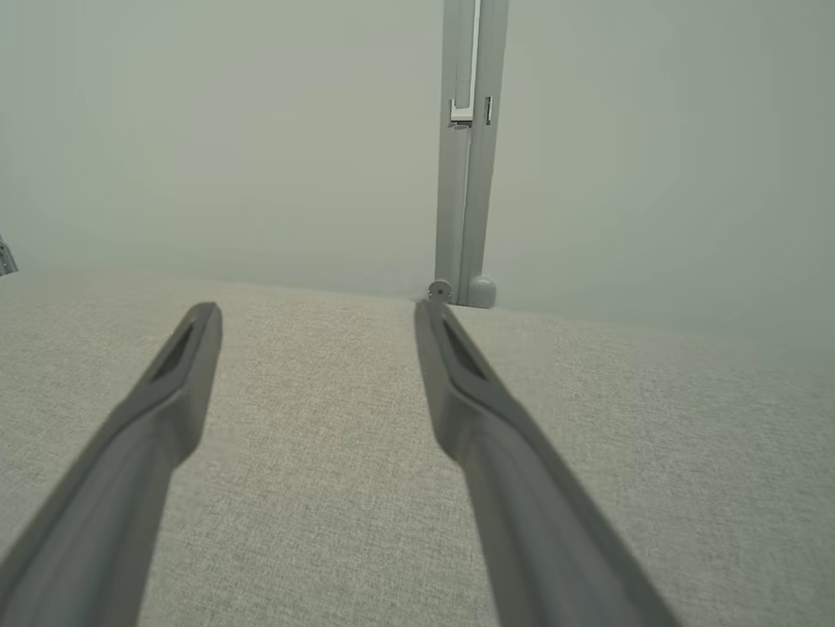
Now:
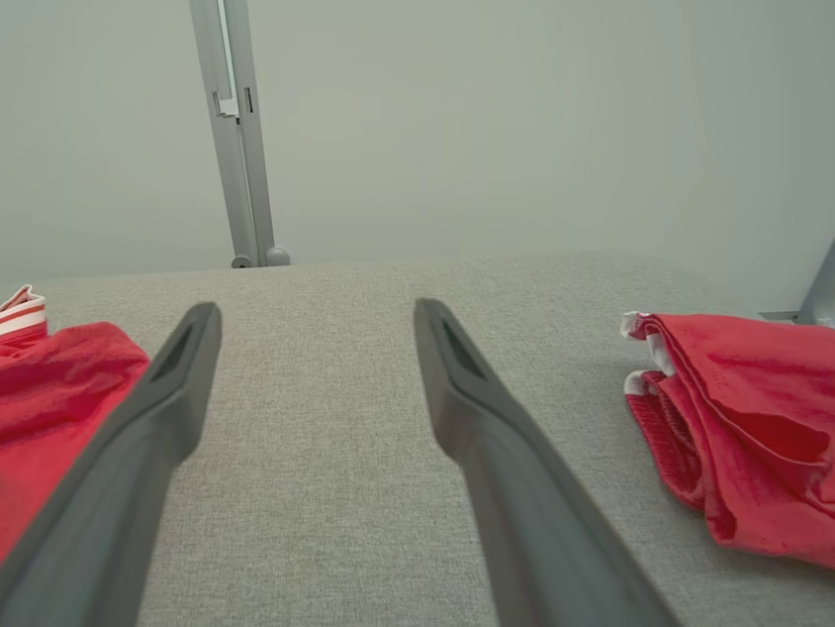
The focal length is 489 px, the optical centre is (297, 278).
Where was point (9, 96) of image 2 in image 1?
[237, 91]
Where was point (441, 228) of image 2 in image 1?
[706, 286]
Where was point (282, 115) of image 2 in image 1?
[524, 130]
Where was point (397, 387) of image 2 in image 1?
[735, 544]
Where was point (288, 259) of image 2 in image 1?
[494, 291]
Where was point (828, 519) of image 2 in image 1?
out of view
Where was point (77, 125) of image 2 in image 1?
[297, 124]
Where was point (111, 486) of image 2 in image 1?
on the gripper
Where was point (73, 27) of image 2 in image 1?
[312, 23]
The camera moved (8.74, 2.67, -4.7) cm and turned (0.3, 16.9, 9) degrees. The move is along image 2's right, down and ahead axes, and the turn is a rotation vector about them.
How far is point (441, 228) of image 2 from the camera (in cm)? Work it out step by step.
Match in image 1: (706, 286)
Lens distortion: too large to triangulate
Depth ≈ 78.6 cm
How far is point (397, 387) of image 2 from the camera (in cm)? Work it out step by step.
Match in image 1: (735, 544)
Lens distortion: too large to triangulate
Depth ≈ 32.6 cm
